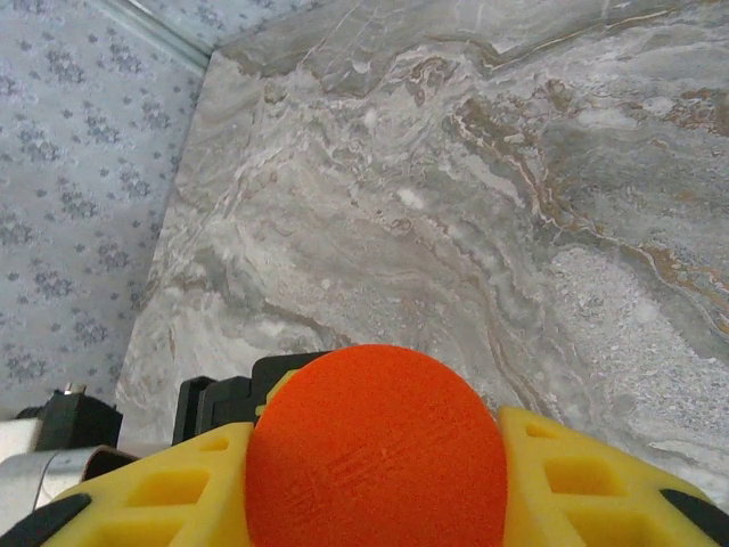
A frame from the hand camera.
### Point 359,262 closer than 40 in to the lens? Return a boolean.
true

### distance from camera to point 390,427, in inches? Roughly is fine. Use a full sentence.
The estimated depth of point 390,427 from the camera is 3 in.

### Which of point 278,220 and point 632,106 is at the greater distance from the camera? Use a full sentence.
Of point 278,220 and point 632,106, the one sitting further away is point 278,220.

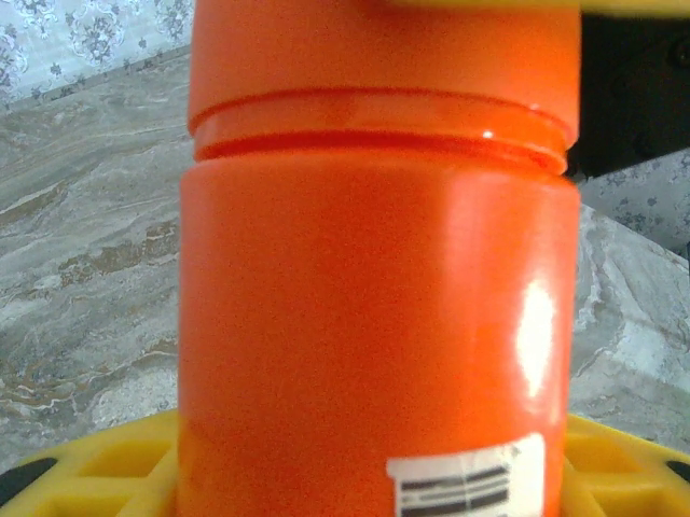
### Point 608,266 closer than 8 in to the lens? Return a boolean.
false

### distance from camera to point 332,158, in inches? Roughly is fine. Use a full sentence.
The estimated depth of point 332,158 from the camera is 2 in.

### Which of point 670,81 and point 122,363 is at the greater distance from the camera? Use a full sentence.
Of point 670,81 and point 122,363, the one sitting further away is point 122,363.

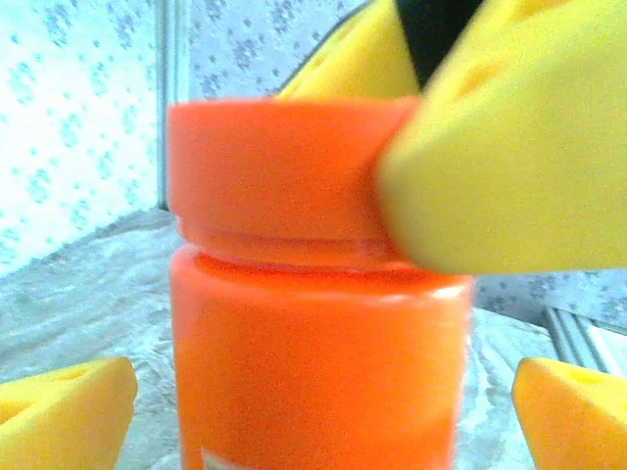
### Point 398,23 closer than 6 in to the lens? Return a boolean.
true

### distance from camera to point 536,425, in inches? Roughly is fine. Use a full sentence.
The estimated depth of point 536,425 from the camera is 3 in.

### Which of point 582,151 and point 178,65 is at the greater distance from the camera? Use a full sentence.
Of point 582,151 and point 178,65, the one sitting further away is point 178,65.

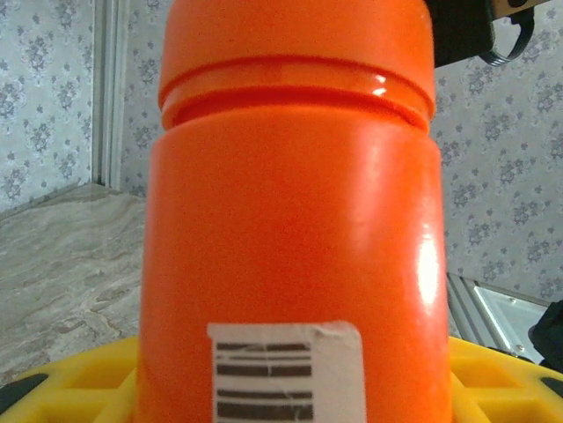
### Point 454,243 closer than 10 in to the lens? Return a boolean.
false

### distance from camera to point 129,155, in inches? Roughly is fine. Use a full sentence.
The estimated depth of point 129,155 from the camera is 29 in.

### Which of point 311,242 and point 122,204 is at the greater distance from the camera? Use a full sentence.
Of point 311,242 and point 122,204, the one sitting further away is point 122,204.

